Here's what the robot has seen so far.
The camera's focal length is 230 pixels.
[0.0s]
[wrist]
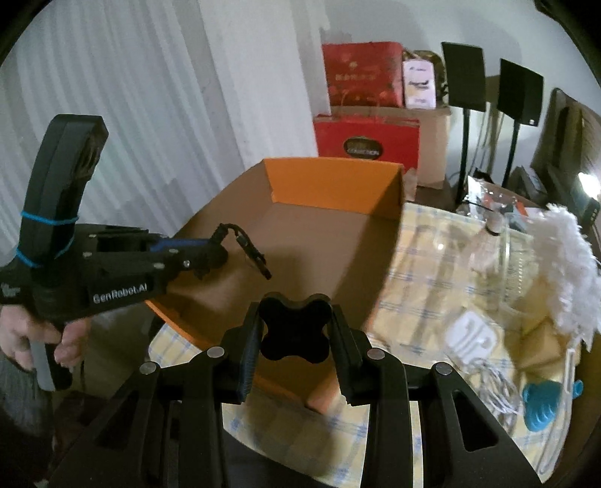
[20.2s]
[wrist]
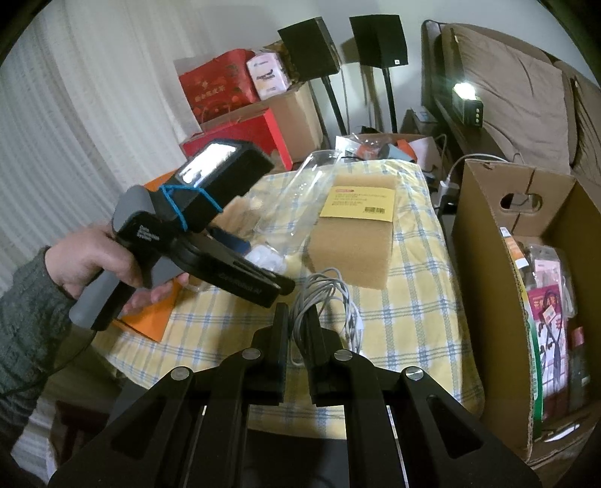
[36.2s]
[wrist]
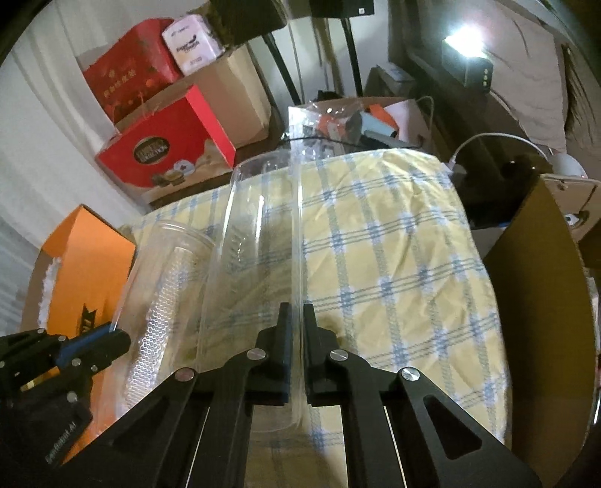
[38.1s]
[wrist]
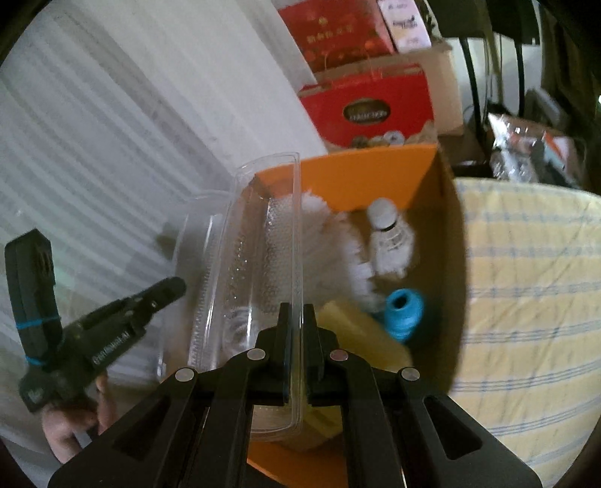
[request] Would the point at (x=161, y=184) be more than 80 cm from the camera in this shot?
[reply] no
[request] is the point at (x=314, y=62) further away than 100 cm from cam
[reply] no
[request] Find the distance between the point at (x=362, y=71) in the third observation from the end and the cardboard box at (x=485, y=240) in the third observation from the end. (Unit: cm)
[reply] 98.7 cm
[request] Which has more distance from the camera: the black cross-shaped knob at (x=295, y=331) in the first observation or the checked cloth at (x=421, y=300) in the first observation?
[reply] the checked cloth
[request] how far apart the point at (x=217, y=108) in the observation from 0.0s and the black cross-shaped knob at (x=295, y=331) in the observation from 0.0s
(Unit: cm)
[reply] 41.8 cm
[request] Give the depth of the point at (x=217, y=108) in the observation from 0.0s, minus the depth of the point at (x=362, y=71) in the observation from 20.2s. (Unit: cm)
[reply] -41.8 cm
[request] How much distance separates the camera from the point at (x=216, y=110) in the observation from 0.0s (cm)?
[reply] 36.0 cm
